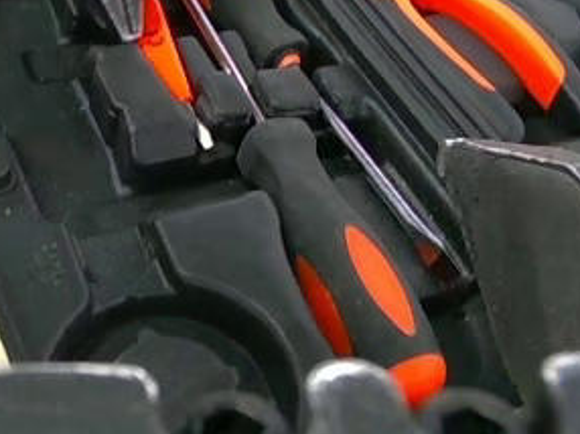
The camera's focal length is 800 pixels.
What's the camera depth reading for the spot at pixel <234, 384> in cm? Digits only.

20

Can you tell if the spot at pixel <286, 167> is more than 10 centimeters away from the camera? True or false?

True

Give the 3D distance separating the spot at pixel <122, 153> and the spot at pixel <469, 130>. Give it in cm. Digits only.

11

what is distance of the spot at pixel <469, 130> to the camera
Give it in cm. Digits only.

26

Which of the spot at pixel <86, 7> and the spot at pixel <86, 218> is the camera farther from?

spot at pixel <86, 7>

Tell me the distance from the viewpoint to the spot at pixel <122, 153>. Give it in cm. Digits only.

24

distance camera the spot at pixel <313, 145>
Give it in cm. Digits only.

24

The spot at pixel <313, 145> from the spot at pixel <86, 7>, distance in cm? Digits only.

10

